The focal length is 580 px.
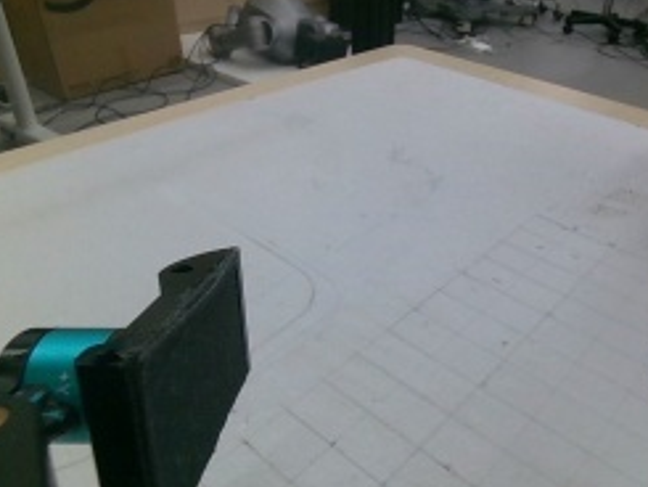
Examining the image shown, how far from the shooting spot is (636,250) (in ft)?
0.983

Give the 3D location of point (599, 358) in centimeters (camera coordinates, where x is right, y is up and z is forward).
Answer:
(11.8, -4.9, 23.3)

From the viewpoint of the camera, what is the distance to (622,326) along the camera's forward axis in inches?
9.80

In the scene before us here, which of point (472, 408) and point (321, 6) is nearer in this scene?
point (472, 408)

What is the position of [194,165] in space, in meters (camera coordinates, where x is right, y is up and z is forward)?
(-0.082, 0.050, 0.386)

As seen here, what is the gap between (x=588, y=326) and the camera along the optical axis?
24.9 centimetres

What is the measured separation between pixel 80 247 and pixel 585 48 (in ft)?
11.462

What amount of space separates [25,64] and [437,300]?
8.189 ft

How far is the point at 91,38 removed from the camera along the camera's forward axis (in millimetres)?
2263

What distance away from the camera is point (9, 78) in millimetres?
1796

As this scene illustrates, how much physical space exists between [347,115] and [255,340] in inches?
10.22

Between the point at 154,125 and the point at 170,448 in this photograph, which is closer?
the point at 170,448

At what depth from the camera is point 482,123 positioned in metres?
0.450

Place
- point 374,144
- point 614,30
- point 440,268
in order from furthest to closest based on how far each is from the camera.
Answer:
1. point 614,30
2. point 374,144
3. point 440,268

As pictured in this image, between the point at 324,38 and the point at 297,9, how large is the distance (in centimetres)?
28.3

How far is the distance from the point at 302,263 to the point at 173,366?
0.220 meters

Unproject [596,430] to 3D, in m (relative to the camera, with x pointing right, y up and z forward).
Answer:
(0.102, -0.070, 0.202)

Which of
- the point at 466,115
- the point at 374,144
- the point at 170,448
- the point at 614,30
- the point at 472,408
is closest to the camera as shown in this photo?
the point at 170,448

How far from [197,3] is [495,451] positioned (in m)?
2.991

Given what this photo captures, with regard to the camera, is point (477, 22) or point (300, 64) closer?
point (300, 64)

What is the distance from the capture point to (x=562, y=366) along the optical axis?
0.230m

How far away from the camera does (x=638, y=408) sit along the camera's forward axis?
0.210 m

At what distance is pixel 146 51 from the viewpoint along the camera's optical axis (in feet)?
8.028
